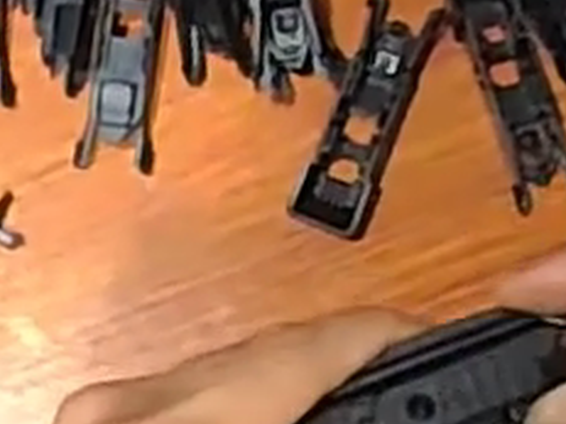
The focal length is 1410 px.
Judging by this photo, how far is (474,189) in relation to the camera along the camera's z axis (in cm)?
37.8

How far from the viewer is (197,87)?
38.5 cm

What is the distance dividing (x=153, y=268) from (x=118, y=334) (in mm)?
19

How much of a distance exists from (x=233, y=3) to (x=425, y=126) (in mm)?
62

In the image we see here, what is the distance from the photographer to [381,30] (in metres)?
0.38

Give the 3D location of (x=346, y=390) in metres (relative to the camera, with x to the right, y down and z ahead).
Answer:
(0.013, 0.037, 0.291)

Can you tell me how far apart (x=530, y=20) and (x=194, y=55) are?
92mm

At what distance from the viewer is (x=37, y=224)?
37.9cm

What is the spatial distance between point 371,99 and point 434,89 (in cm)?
1.9

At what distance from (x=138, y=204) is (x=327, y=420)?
0.360 ft

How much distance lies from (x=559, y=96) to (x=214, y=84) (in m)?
0.10

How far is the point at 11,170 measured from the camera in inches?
14.99

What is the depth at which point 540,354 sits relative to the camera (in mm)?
291

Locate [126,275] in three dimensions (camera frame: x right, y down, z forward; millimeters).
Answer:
(-42, 17, 377)

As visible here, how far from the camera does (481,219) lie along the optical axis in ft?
1.23

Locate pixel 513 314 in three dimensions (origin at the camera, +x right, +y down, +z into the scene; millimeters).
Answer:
(48, 22, 297)

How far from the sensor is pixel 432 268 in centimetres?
37.4

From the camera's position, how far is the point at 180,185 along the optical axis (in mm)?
379
